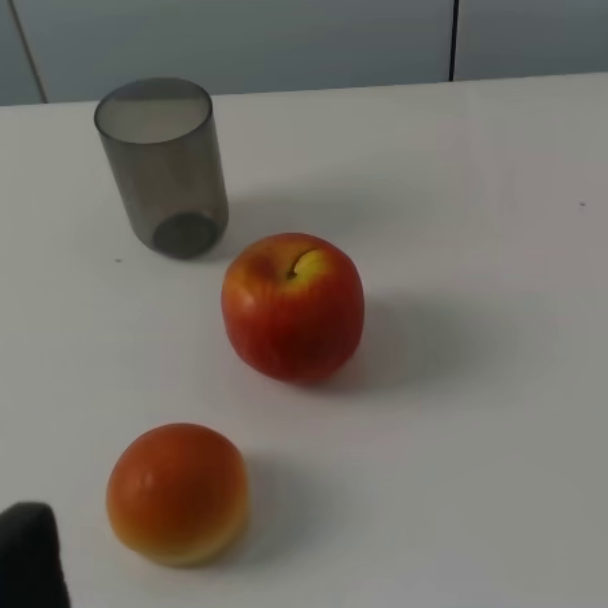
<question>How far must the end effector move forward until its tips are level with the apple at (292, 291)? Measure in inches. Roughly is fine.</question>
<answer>About 11 in.</answer>
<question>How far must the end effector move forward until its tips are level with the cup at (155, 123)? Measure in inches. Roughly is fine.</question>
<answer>About 16 in.</answer>
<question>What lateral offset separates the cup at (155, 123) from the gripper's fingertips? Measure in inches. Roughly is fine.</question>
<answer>5 in to the left.</answer>
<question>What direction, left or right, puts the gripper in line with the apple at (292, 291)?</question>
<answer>Left.</answer>
